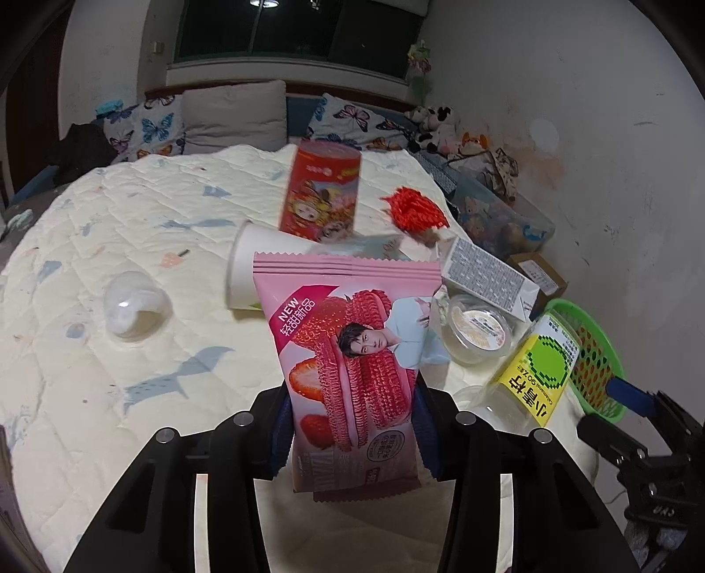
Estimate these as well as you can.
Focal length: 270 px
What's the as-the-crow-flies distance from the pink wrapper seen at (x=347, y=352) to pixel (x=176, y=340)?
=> They're about 16.1 centimeters apart.
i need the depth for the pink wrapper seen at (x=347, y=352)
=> The depth is 9.2 centimeters.
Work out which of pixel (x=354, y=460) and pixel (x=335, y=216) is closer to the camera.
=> The nearer one is pixel (x=354, y=460).
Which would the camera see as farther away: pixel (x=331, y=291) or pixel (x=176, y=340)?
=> Pixel (x=176, y=340) sits farther back.
